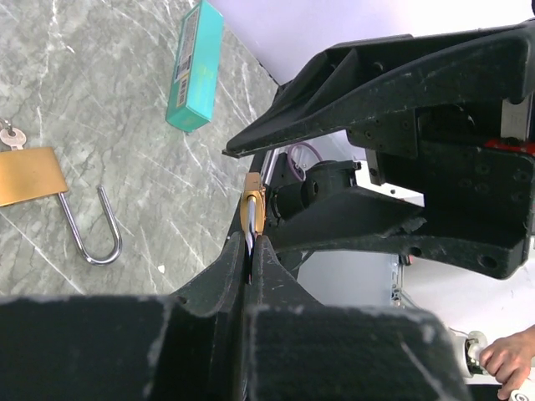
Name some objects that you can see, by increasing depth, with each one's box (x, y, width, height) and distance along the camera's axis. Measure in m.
large brass padlock: [240, 172, 26, 63], 0.164 m
large brass padlock: [0, 147, 69, 59], 0.288 m
teal cardboard box: [166, 0, 57, 133], 0.403 m

